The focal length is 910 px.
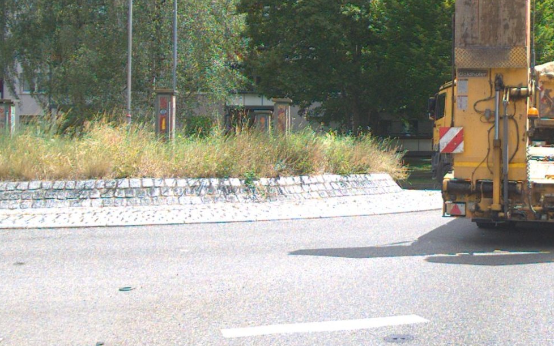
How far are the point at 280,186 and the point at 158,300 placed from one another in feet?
25.9

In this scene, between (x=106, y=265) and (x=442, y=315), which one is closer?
(x=442, y=315)

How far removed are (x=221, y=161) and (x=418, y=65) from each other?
1697cm

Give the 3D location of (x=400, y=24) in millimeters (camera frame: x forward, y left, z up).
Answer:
(31505, -4283, 4931)

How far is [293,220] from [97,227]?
2601mm

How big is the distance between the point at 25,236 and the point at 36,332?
516 cm

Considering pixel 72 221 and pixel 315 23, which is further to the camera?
pixel 315 23

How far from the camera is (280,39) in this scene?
1502 inches

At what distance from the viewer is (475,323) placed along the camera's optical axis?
254 inches

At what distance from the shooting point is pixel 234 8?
138ft

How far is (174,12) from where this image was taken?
123ft

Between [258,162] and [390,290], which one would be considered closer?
[390,290]

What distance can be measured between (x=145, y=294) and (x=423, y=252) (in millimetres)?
3294

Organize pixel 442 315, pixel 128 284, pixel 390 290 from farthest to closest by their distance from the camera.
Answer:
1. pixel 128 284
2. pixel 390 290
3. pixel 442 315

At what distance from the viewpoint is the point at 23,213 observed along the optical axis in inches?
532

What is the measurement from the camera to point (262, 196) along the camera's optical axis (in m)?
15.1

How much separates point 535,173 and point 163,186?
6.30m

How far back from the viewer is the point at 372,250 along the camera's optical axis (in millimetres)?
9943

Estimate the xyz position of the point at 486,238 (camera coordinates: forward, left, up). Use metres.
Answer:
(10.79, -2.49, -0.74)

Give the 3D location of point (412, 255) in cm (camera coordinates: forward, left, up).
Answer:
(961, -142, -83)

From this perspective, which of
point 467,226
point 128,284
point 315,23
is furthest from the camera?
point 315,23

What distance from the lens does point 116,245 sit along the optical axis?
1065 centimetres

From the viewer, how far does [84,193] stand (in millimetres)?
14378
